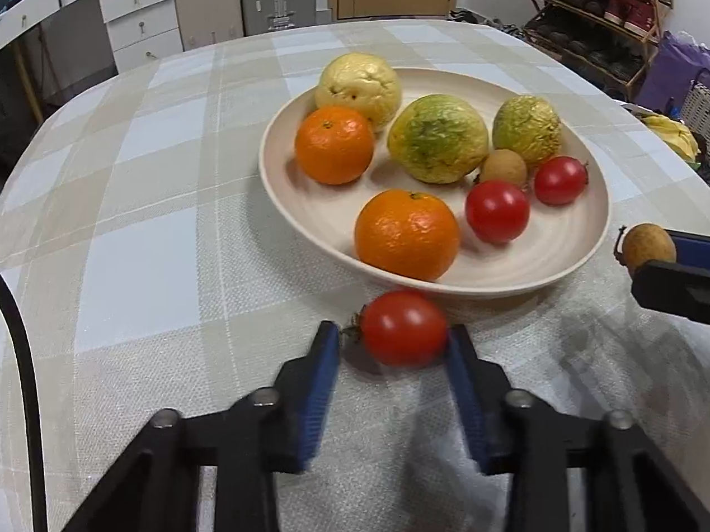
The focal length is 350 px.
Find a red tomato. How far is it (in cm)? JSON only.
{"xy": [402, 327], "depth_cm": 11.0}
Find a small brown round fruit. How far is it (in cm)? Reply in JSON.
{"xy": [505, 166], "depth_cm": 16.6}
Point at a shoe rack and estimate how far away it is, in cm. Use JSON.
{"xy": [645, 40], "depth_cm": 89.7}
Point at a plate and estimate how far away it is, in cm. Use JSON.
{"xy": [561, 239], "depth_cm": 16.6}
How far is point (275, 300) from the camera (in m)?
0.140
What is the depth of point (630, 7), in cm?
87.2
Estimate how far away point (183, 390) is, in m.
0.109
